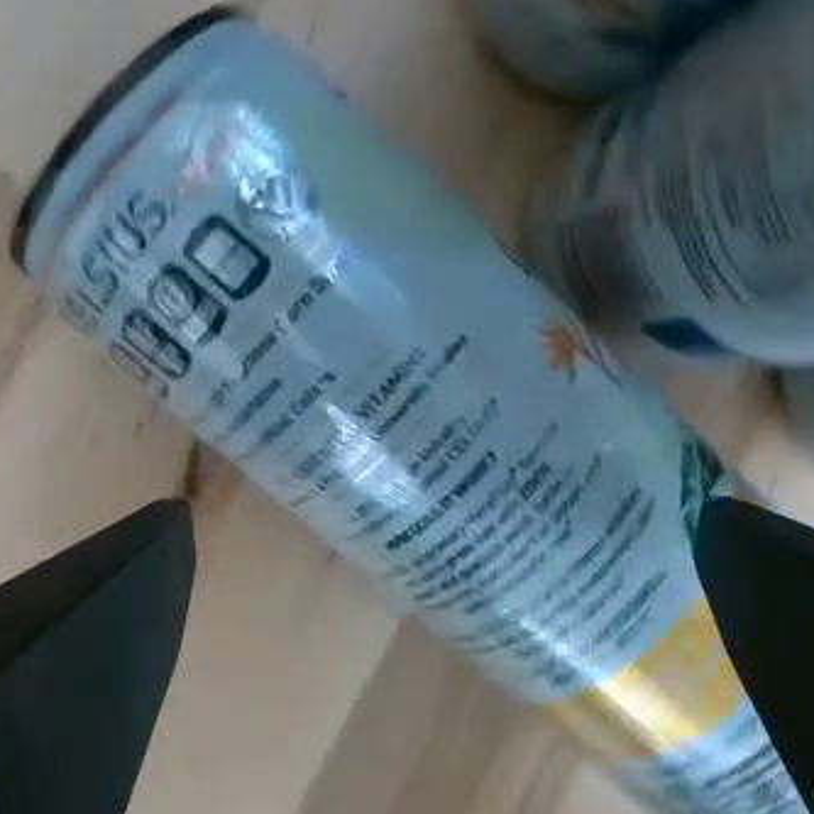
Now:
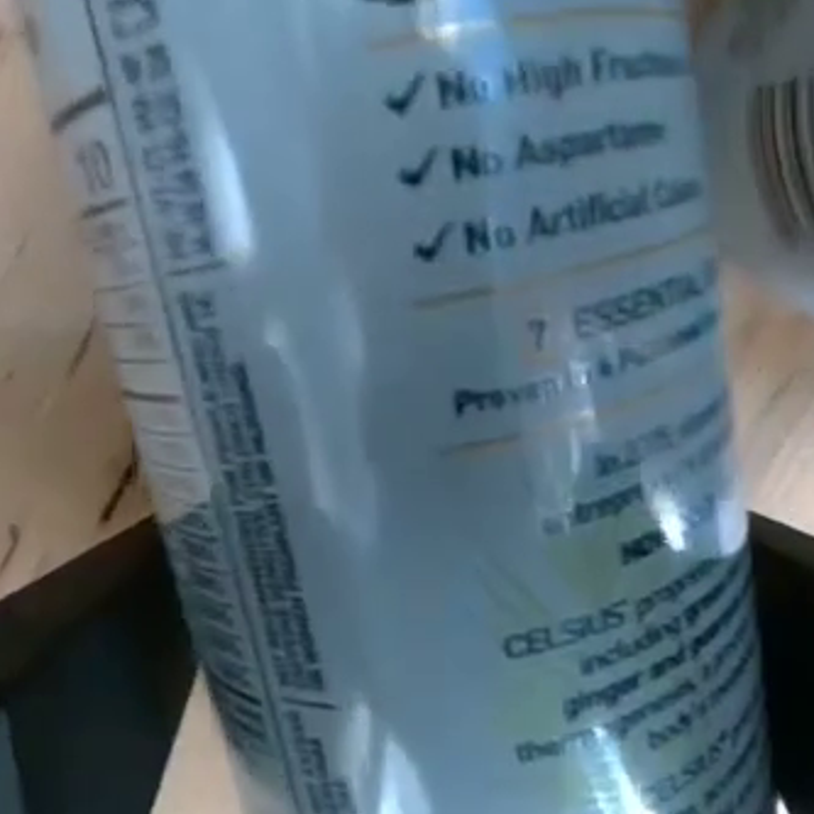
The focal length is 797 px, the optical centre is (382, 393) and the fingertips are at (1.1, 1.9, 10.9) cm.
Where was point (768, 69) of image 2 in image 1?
[561, 215]
